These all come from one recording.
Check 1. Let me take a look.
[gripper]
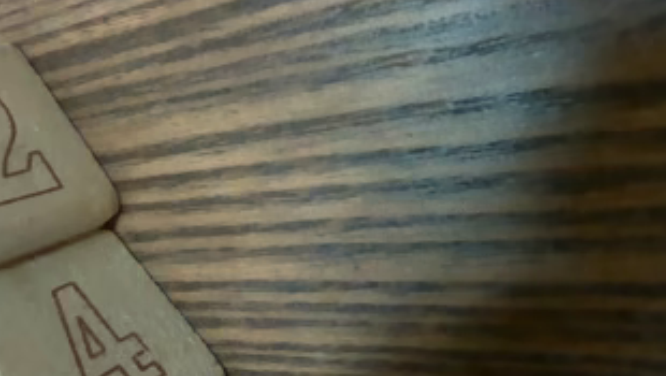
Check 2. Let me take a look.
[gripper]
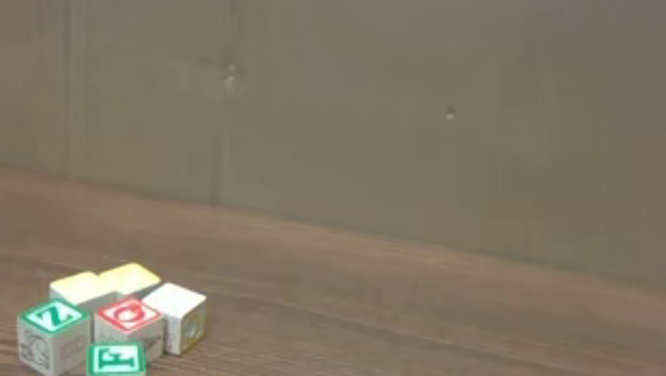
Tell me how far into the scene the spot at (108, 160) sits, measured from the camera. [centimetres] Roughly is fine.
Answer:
66 centimetres
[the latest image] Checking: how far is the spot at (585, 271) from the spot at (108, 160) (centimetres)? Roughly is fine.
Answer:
45 centimetres
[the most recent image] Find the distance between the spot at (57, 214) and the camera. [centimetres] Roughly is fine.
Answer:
59 centimetres
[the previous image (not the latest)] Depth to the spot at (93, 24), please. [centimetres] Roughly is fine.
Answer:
10 centimetres
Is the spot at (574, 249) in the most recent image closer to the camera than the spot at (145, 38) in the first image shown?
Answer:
nope
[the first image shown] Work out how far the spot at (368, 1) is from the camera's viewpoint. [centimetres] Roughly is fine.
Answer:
8 centimetres
